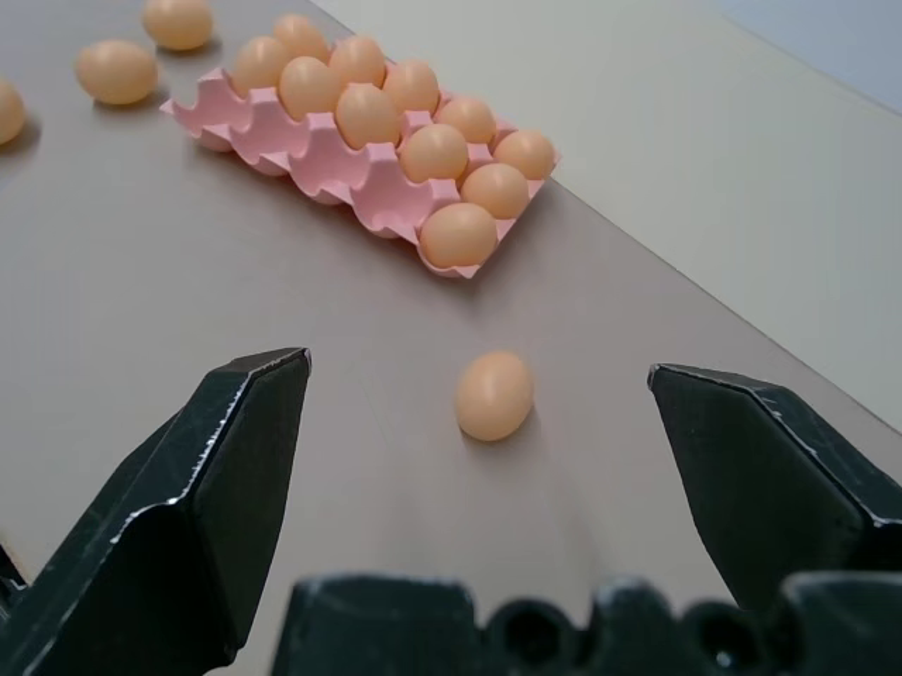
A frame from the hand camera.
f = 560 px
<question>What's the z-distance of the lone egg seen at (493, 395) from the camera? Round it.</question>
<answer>~26 centimetres</answer>
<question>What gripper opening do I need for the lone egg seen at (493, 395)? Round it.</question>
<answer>~4 centimetres</answer>
